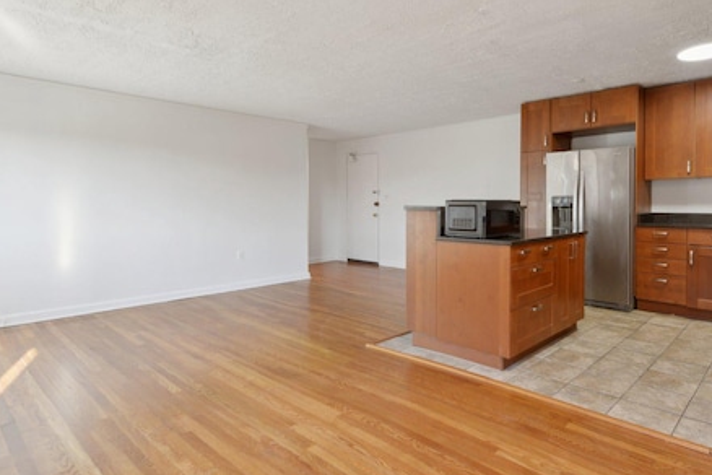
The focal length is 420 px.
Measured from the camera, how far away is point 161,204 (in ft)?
17.2

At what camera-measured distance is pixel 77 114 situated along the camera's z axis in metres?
4.65

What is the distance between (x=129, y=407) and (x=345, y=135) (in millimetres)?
5809

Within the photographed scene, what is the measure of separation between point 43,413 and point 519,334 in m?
2.84

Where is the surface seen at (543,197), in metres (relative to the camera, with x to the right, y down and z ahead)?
(2.27, -0.48, 4.77)

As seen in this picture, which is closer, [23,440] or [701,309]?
[23,440]

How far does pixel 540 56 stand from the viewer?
3252 millimetres

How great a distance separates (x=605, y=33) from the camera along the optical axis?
273cm

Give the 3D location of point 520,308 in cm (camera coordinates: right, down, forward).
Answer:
(115, 48, 279)

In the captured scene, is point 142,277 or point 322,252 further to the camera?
point 322,252

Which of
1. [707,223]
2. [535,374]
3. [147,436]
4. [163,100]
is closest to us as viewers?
[147,436]

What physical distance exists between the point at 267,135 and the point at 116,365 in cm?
373

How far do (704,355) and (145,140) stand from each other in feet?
19.0

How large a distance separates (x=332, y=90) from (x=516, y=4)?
96.4 inches

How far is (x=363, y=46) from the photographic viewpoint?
3.17m

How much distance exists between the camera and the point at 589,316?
13.2 ft

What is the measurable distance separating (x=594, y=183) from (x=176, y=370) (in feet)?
13.9

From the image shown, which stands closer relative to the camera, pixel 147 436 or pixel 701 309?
pixel 147 436

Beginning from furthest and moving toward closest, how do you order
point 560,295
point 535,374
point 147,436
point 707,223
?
1. point 707,223
2. point 560,295
3. point 535,374
4. point 147,436

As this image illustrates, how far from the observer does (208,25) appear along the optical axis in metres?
2.89

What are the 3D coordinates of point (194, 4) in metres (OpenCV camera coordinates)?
(-0.96, -1.42, 2.58)

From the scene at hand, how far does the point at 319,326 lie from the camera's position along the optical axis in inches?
158

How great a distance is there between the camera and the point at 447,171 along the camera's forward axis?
21.5 feet
